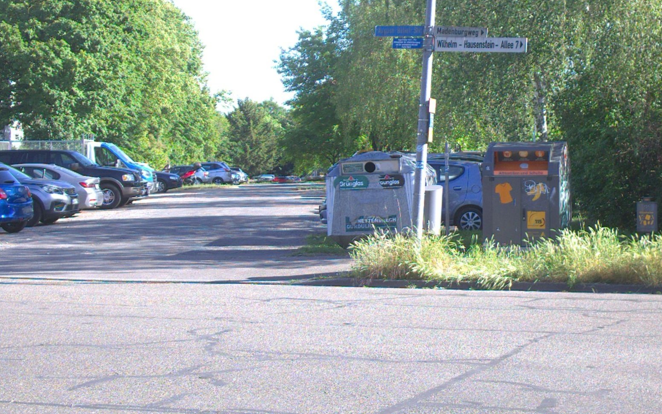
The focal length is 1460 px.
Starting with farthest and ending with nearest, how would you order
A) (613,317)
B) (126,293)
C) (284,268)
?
(284,268) → (126,293) → (613,317)

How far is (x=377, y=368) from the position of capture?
10.9 metres

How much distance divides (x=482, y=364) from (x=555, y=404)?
1.93m

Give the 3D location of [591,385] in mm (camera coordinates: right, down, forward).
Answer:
(1796, 1218, 10074)

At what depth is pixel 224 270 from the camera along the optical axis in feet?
73.0

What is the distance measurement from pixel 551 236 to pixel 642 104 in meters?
6.20

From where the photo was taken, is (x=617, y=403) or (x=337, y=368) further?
(x=337, y=368)

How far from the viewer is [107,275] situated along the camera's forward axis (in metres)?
22.3

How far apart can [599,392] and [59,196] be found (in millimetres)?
26201

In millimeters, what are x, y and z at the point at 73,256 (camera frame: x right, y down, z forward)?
(-4328, 834, 24712)

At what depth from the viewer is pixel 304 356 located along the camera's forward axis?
11.7 meters

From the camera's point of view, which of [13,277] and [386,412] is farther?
[13,277]

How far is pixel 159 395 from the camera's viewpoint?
989cm

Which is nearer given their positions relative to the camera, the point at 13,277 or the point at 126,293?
the point at 126,293

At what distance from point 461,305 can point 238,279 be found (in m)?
5.17

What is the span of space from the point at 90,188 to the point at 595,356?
2857 cm

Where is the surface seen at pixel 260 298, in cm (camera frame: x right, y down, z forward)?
(-85, 109, 1764)

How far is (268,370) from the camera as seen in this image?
1087 cm

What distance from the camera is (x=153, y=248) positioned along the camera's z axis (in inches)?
1026

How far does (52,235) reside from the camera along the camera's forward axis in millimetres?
29362

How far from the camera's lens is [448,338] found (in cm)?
1291

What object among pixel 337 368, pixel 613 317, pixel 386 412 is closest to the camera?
pixel 386 412

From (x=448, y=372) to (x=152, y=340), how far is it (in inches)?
126
